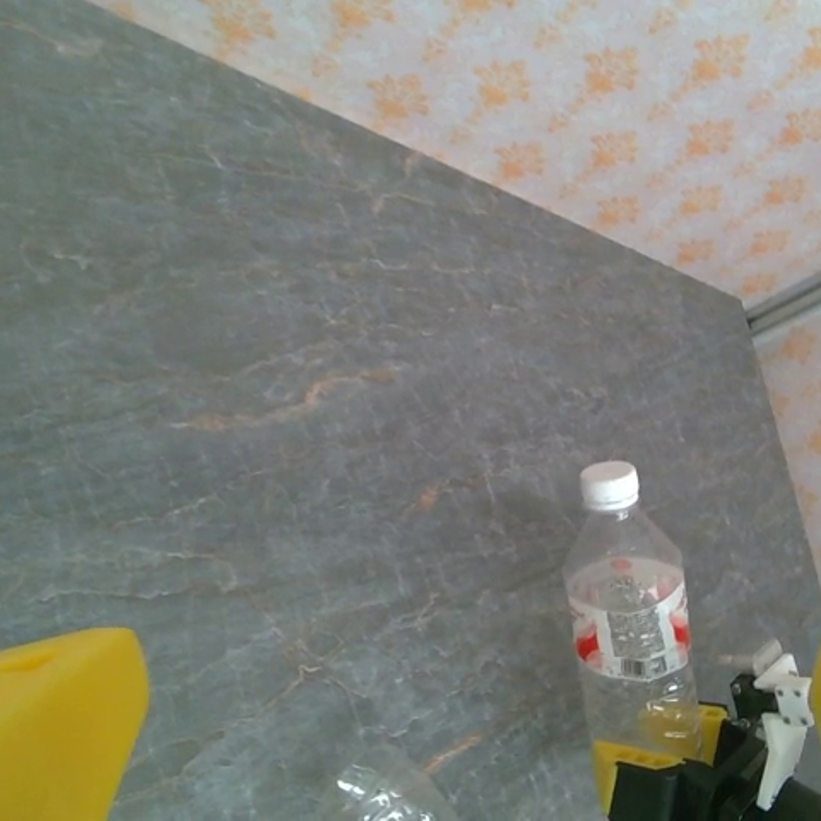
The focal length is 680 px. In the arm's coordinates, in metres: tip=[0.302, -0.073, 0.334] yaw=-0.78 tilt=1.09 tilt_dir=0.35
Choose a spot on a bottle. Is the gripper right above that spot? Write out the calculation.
Bottle: at (623, 568)
Spot straight below the gripper: (61, 731)
Error right in the picture ≈ 0.239 m
Error up in the picture ≈ 0.086 m
Picture right, in the arm's axes = (cos(yaw), sin(yaw)) = (cos(-0.78), sin(-0.78)) = (0.711, -0.703)
Picture up, in the arm's axes = (-sin(yaw), cos(yaw)) = (0.703, 0.711)
Move = error right × picture right + error up × picture up = 0.239 × (0.711, -0.703) + 0.086 × (0.703, 0.711) = (0.230, -0.107) m
Target = tip + move = (0.302, -0.073) + (0.230, -0.107) = (0.532, -0.180) m
Length of the move = √(0.230² + (-0.107)²) = 0.254 m
Lined up (within 0.02 m)? 0.254 ≥ 0.02, so no
